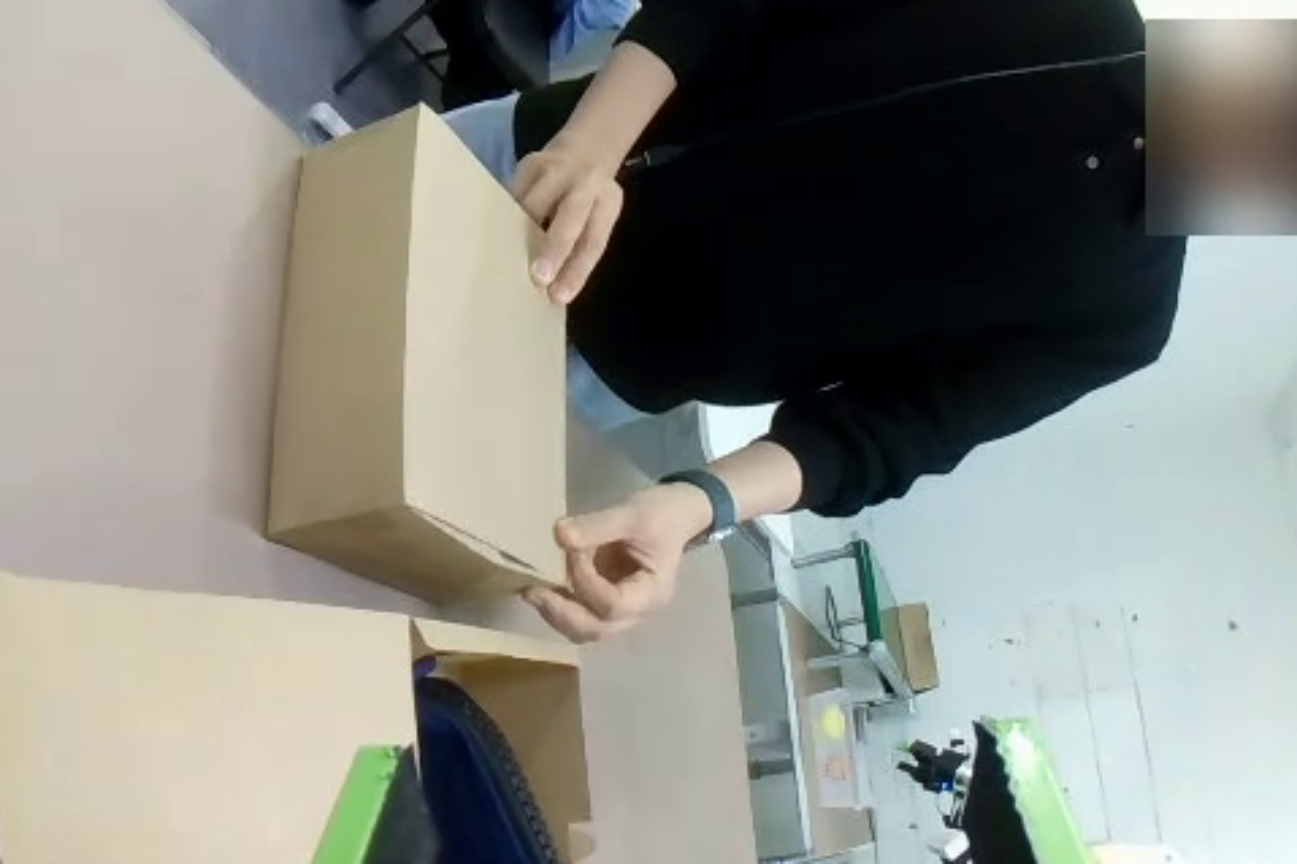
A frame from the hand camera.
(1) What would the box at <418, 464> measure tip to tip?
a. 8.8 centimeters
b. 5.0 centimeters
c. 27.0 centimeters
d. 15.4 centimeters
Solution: c.
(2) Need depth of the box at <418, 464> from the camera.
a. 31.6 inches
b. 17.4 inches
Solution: b.
